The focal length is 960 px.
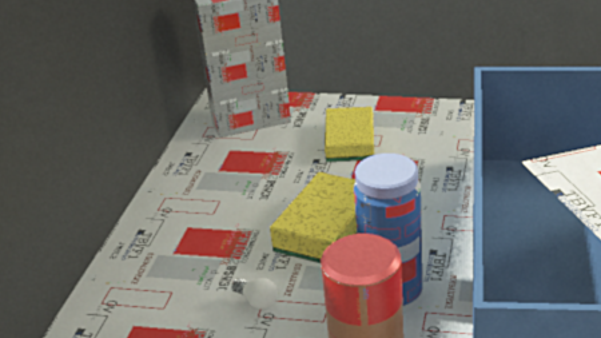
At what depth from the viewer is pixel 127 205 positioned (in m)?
1.093

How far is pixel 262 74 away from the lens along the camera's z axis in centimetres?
117.7

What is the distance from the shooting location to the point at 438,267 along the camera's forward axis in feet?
3.124

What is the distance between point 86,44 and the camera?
0.981 m
